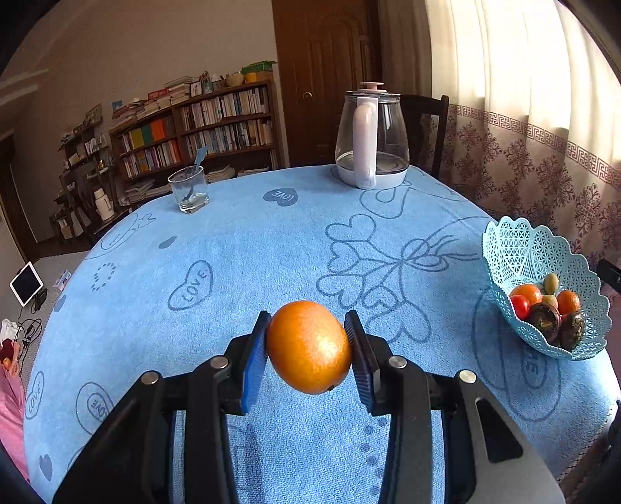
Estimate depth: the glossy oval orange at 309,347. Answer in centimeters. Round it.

approximately 9cm

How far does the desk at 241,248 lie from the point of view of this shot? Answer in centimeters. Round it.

approximately 30cm

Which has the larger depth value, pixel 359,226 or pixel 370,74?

pixel 370,74

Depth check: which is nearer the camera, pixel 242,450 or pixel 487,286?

pixel 242,450

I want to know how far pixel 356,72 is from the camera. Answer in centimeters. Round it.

approximately 146cm

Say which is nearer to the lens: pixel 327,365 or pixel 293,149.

pixel 327,365

